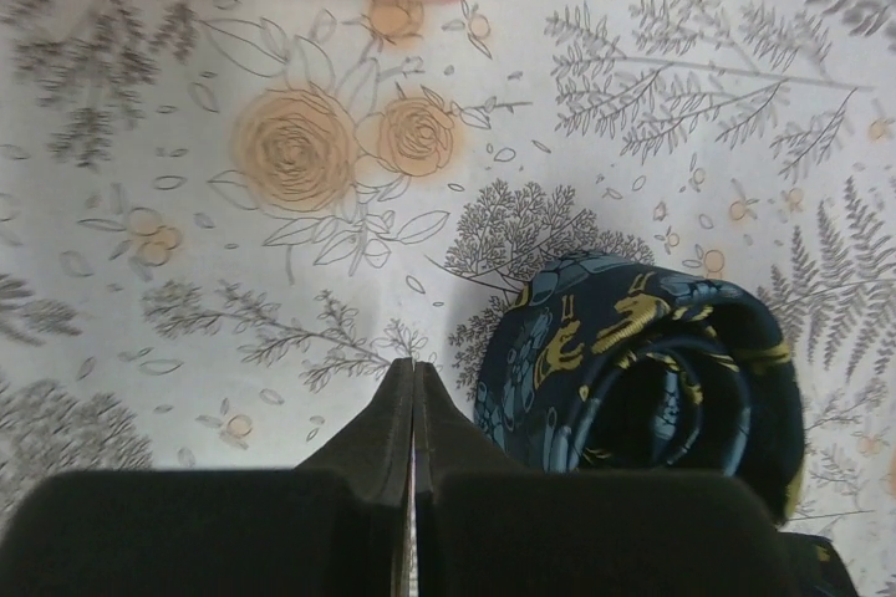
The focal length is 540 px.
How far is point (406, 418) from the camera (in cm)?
10.2
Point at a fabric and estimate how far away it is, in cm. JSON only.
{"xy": [661, 328], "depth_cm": 15.9}
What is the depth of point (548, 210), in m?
0.201
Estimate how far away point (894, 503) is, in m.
0.294
